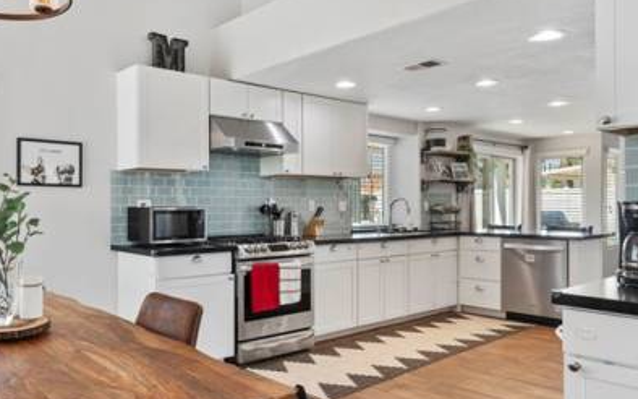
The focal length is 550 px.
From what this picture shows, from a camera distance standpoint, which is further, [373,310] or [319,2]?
[373,310]

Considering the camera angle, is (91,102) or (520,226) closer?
(91,102)

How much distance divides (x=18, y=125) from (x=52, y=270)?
996 mm

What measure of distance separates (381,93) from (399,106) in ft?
2.55

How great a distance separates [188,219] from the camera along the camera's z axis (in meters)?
4.19

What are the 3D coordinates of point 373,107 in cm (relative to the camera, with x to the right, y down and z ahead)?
(52, -95, 585)

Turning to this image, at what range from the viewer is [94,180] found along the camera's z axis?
387 centimetres

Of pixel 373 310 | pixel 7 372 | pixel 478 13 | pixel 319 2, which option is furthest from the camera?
pixel 373 310

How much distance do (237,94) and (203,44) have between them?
56cm

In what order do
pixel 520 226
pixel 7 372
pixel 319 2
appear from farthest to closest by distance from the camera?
pixel 520 226 > pixel 319 2 > pixel 7 372

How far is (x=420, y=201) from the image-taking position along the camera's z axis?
6840mm

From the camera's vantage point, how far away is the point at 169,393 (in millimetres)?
1242

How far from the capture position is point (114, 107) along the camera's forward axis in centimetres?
401

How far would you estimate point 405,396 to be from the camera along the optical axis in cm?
352

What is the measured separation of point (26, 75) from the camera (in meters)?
3.50

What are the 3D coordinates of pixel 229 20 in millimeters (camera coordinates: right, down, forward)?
(-802, -1546, 4725)

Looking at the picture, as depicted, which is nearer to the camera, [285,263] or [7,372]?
[7,372]

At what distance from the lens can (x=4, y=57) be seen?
11.1 feet

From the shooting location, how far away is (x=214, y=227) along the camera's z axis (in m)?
4.65

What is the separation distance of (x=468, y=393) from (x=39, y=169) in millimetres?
3165

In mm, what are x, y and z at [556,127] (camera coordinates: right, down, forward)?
(3034, -943, 7722)

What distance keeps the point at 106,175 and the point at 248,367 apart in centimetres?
176

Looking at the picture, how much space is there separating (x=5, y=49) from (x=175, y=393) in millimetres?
3106
